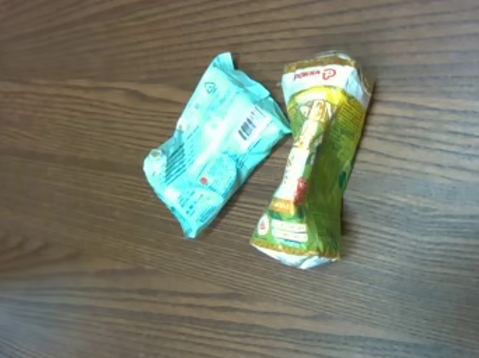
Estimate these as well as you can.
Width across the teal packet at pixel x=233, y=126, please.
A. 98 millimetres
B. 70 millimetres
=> B.
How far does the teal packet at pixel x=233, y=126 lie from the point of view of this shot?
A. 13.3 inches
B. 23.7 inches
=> A.
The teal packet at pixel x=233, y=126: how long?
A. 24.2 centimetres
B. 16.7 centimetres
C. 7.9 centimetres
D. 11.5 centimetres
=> D.
